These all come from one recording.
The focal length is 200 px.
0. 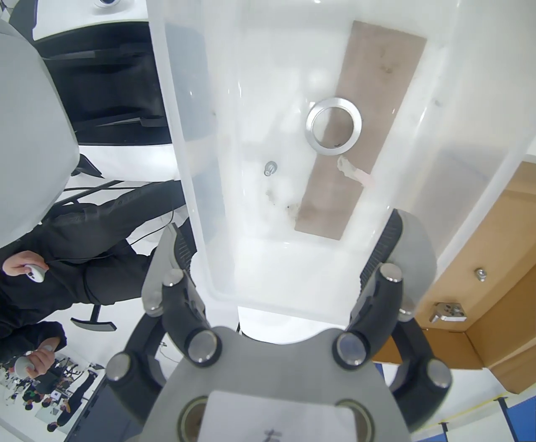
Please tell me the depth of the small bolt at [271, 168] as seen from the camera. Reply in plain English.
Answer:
The camera is 22.2cm from the small bolt at [271, 168].
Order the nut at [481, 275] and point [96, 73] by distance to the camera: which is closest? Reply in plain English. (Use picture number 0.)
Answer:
The nut at [481, 275], by the look of it.
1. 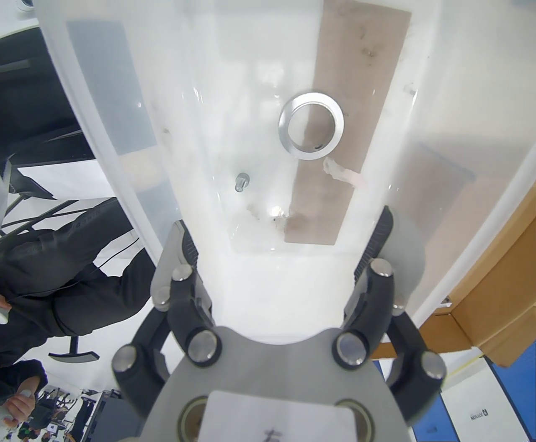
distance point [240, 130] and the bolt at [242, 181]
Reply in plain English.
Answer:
About 4.5cm.
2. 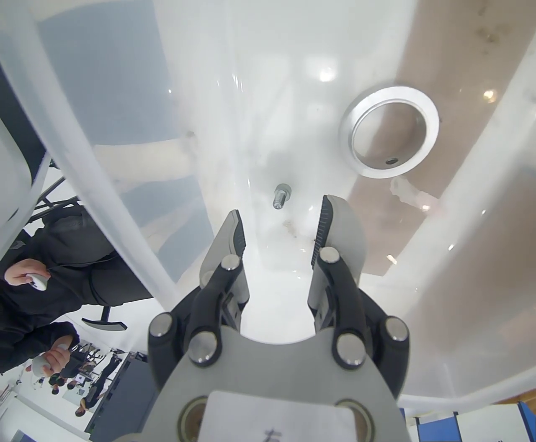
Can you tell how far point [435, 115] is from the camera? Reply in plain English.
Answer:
Looks like 10.4cm.
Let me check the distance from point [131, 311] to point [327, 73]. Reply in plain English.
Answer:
Looks like 342.5cm.
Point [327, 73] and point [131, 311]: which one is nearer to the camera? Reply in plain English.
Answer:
Point [327, 73] sits closer.
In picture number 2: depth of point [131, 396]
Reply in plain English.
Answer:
It's roughly 313.4cm from the lens.
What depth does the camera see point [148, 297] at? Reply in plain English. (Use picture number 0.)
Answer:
Approximately 8.2cm.
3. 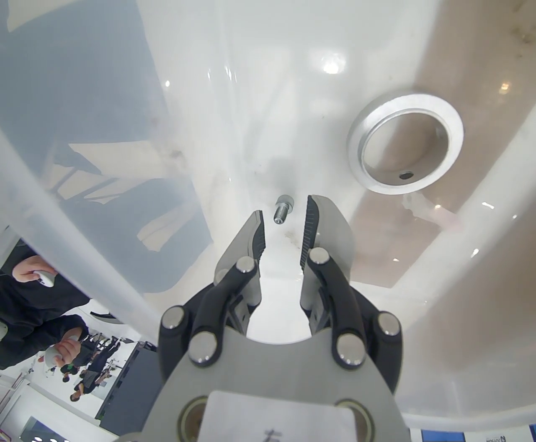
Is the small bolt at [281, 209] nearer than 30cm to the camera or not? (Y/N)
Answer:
Y
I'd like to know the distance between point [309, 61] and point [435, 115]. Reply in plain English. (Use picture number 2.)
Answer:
approx 7.2cm
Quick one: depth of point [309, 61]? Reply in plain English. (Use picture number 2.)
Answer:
Around 10.3cm.
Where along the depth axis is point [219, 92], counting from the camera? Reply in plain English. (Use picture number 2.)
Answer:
Roughly 11.7cm from the viewpoint.
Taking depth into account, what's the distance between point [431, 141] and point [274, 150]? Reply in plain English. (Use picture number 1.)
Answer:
My estimate is 13.3cm.
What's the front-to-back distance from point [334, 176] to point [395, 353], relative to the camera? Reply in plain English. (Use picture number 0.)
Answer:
About 9.5cm.
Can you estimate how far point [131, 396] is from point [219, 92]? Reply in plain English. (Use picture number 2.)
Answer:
Roughly 515.6cm.
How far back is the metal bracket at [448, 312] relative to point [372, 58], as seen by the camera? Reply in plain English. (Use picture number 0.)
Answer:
Looks like 13.7cm.
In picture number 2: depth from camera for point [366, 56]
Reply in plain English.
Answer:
Approximately 9.9cm.
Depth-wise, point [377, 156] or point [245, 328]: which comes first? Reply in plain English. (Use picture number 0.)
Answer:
Point [377, 156], by the look of it.
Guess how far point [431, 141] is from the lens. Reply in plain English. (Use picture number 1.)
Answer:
Looks like 17.0cm.
